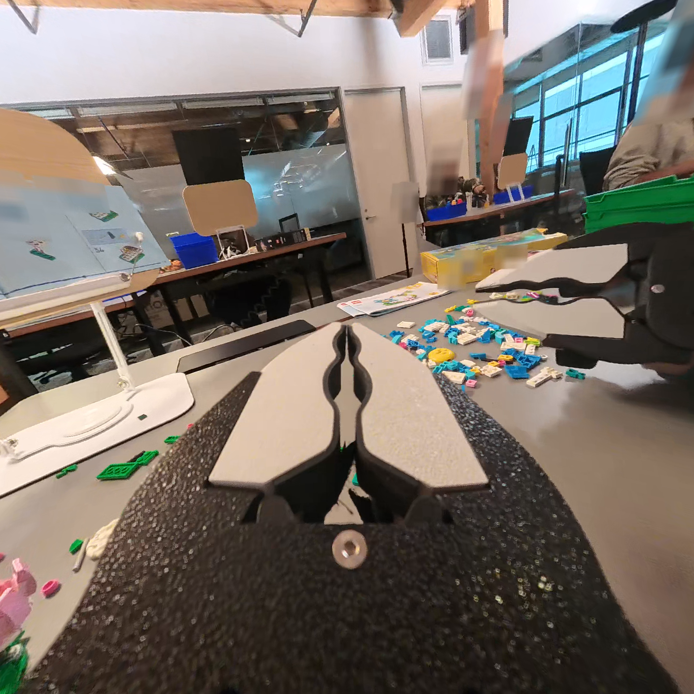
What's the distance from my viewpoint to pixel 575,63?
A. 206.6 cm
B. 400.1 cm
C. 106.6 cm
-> B
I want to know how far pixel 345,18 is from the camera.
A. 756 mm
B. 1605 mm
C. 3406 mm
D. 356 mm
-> C
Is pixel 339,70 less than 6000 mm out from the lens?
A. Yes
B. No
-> A
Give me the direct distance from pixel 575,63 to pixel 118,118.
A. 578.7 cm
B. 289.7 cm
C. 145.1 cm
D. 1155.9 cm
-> A
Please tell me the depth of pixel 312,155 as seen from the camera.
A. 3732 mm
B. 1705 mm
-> A
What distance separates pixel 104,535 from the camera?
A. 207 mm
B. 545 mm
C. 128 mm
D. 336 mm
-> A
